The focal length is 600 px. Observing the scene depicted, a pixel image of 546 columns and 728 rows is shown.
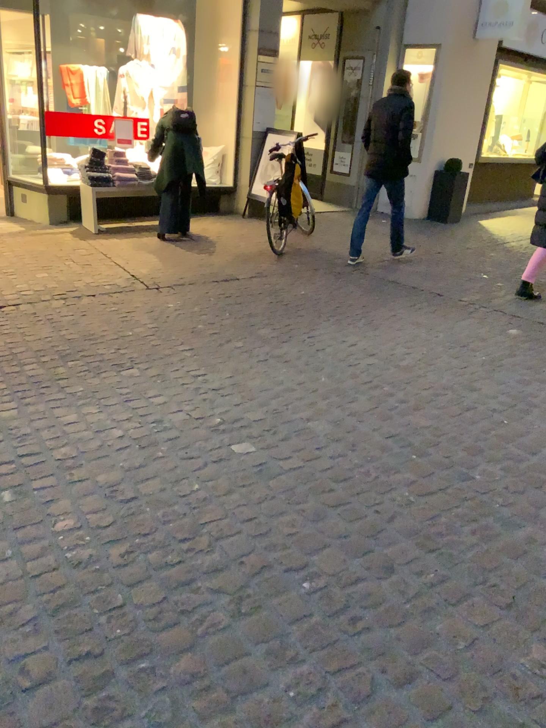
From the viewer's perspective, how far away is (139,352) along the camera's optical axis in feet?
11.9

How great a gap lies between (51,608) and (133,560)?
277 millimetres

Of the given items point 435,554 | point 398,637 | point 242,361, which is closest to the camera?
point 398,637

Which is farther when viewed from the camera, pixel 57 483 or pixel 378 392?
pixel 378 392

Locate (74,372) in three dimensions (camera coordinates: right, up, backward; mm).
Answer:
(-1089, -91, -3309)

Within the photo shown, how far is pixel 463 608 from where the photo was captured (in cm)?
170

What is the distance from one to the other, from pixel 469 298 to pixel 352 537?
3405mm

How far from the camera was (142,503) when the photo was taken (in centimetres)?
214

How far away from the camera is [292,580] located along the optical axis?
1781 mm

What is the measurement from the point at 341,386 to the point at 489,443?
2.79 ft

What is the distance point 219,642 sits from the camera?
5.10 feet

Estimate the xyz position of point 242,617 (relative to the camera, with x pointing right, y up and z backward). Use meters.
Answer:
(-0.08, -0.71, -1.64)

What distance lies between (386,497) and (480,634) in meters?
0.67

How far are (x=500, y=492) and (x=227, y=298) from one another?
2.95 metres

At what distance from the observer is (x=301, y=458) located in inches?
98.1

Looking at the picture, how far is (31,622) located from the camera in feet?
5.25

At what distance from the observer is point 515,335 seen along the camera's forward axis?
406cm

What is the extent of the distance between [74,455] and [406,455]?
54.4 inches

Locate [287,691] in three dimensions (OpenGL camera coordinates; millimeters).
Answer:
(36, -799, -1435)

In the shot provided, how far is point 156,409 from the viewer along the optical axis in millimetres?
2881

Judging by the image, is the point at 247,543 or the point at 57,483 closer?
the point at 247,543

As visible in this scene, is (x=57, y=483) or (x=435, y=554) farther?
(x=57, y=483)

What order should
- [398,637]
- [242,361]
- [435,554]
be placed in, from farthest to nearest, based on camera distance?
1. [242,361]
2. [435,554]
3. [398,637]
